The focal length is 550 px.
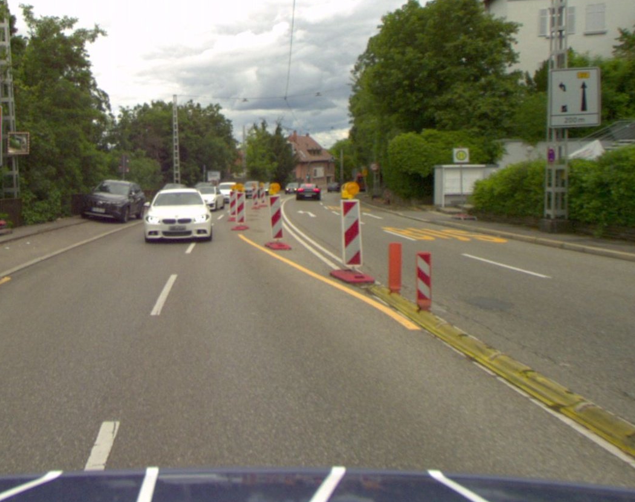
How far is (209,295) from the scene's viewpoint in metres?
8.53

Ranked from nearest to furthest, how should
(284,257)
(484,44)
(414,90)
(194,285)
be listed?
1. (194,285)
2. (284,257)
3. (484,44)
4. (414,90)

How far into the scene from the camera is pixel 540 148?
1248 inches

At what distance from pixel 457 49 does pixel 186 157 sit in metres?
31.2

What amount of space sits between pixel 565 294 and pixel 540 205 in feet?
36.3

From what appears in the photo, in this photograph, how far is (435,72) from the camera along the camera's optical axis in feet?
114

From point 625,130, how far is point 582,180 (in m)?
15.5

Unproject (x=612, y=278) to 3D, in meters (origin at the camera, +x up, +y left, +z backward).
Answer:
(-0.39, -4.86, -11.85)

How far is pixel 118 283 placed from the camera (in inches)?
359

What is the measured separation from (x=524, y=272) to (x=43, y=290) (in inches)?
349

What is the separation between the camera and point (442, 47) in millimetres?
35210

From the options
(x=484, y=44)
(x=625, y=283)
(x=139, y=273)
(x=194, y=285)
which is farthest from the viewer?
(x=484, y=44)

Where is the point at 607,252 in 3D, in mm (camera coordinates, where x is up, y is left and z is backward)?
(73, -6093, -15020)

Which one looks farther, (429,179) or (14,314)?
(429,179)

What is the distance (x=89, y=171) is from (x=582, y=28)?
3517 centimetres

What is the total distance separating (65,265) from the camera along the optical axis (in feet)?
35.8

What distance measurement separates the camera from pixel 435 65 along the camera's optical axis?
111 ft

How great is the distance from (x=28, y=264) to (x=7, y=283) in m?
1.97

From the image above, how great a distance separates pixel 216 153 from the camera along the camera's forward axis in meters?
57.8

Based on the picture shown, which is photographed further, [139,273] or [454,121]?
[454,121]

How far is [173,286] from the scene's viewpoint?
29.6ft

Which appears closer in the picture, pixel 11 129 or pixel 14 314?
pixel 14 314

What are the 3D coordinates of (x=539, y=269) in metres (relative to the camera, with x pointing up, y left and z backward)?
(-0.29, -3.95, -12.54)
